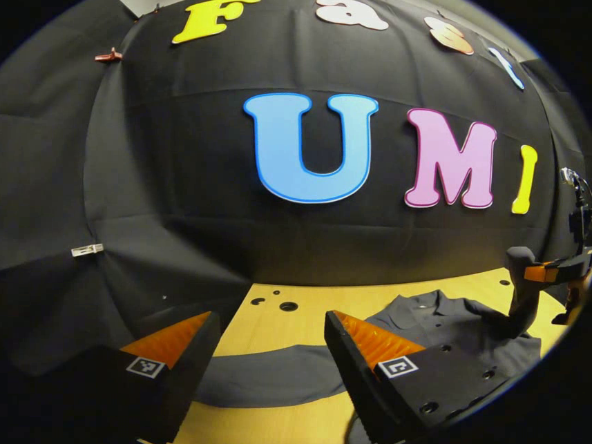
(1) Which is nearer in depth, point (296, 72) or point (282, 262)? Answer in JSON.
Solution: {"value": "point (296, 72)"}
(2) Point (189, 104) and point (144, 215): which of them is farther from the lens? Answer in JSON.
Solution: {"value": "point (144, 215)"}
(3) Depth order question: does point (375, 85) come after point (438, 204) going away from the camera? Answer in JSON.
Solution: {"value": false}
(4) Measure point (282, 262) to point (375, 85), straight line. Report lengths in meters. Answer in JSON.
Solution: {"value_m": 0.624}
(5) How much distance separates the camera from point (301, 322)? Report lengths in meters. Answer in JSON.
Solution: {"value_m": 0.511}
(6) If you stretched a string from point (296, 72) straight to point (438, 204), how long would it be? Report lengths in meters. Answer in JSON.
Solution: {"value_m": 0.564}
